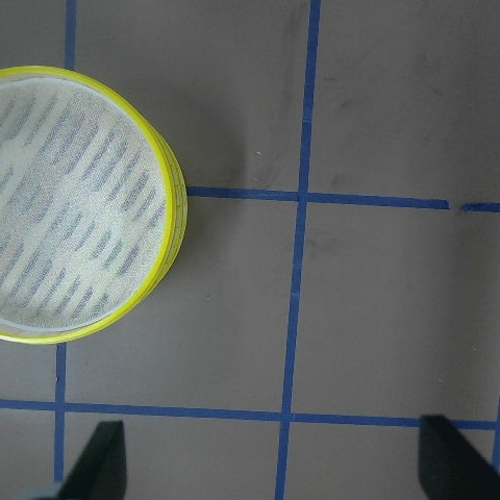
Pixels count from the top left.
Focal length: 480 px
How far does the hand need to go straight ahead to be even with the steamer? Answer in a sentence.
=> The remaining forward travel before the fingers are even with the steamer is 255 mm.
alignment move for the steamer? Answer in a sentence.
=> To line the gripper up with the steamer, it should move 177 mm to the left and 74 mm up.
